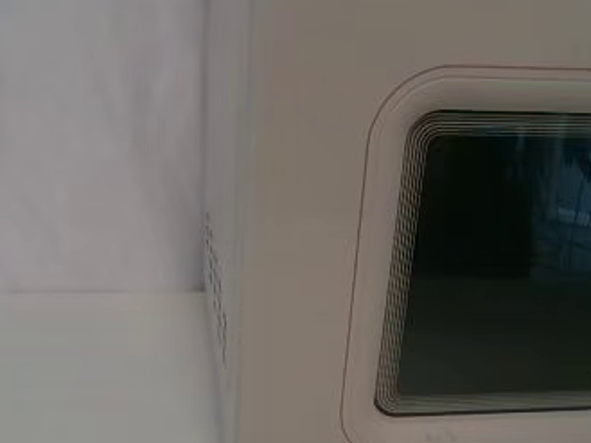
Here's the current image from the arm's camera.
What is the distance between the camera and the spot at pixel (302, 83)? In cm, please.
23.5 centimeters.
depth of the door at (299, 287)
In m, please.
0.261 meters.
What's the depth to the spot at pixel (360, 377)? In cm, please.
28.0 centimeters.
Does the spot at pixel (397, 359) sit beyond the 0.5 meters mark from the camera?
Nope.
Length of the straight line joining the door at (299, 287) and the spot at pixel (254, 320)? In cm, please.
2.1 centimeters.
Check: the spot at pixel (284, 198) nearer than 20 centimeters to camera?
Nope.
